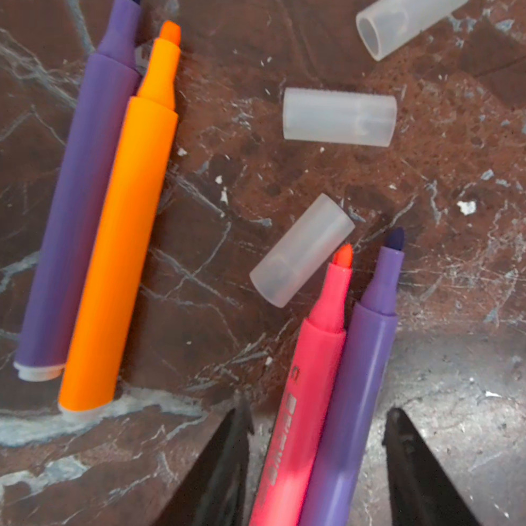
**If the camera image were flipped horizontally, on which side of the orange pen at pixel column 123, row 217 would the purple pen at pixel column 365, row 367 appear, left or right?**
left

**To push the orange pen at pixel column 123, row 217 out of the shot without it ever being centred, should the camera turn left or right?**
right

